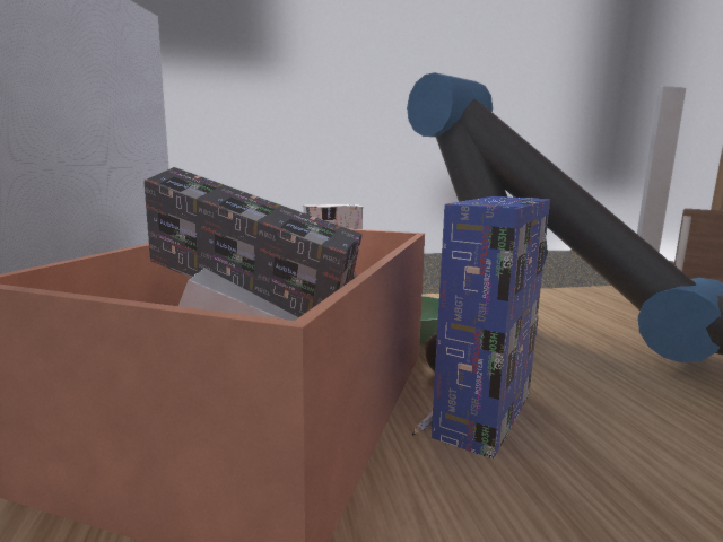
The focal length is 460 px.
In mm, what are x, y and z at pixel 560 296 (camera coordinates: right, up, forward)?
(408, -52, 944)

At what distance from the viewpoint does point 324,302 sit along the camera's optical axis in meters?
0.290

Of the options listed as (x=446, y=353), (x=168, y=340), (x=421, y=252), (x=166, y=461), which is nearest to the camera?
(x=168, y=340)

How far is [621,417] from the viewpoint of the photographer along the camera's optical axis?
0.487 metres

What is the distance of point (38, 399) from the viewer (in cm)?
31.8

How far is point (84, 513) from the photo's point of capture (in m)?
0.329

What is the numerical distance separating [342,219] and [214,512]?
51.0 cm

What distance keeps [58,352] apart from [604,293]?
3.218ft

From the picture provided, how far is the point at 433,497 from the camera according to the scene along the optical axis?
36.4 centimetres

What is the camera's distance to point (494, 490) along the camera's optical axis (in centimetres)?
37.3

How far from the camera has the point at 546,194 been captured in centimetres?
65.5

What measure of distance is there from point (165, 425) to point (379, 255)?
1.232ft

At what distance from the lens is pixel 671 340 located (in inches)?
23.15

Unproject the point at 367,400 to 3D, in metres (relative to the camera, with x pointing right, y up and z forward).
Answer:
(0.005, -0.108, 0.387)

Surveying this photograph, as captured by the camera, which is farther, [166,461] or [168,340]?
[166,461]

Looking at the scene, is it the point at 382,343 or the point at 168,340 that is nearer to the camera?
the point at 168,340

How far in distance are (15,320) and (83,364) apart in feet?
0.195

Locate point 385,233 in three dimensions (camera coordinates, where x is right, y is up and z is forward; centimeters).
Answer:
(3.2, 5.0, 60.4)

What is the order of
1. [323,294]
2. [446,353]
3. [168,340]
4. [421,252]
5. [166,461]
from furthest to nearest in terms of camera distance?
[421,252], [446,353], [323,294], [166,461], [168,340]

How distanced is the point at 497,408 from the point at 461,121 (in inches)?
18.30

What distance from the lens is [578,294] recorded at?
37.93 inches

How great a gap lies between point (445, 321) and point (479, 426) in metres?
0.099
